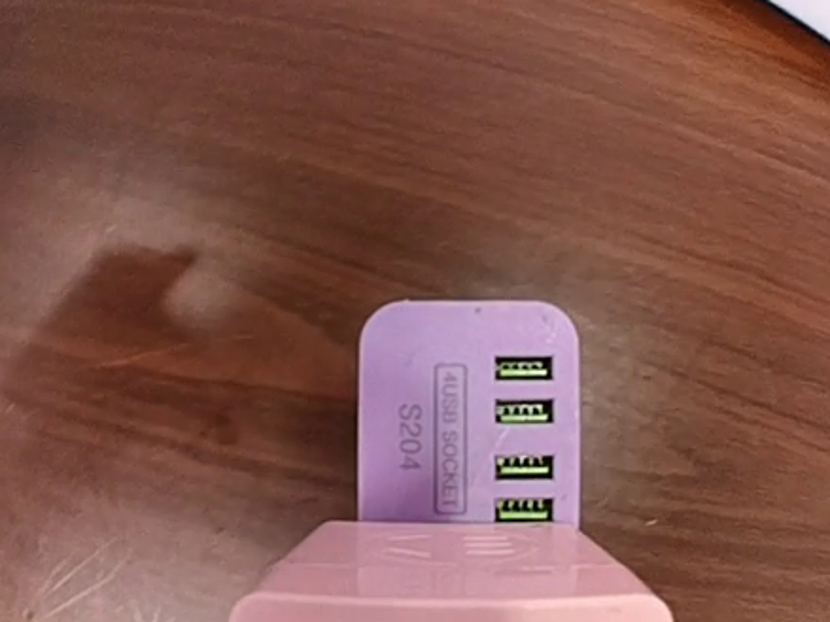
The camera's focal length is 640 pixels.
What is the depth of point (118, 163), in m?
0.18
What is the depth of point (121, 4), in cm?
18.9
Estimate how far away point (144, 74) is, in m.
0.18
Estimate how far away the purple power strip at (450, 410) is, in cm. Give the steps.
Real size: about 4.8 cm
Edges: (360, 409), (578, 413)
Apparent size = sqrt((578 - 360)^2 + (413 - 409)^2) = 218 px
Distance = focal length * real size / apparent size = 640 * 4.8 / 218 = 14.1 cm
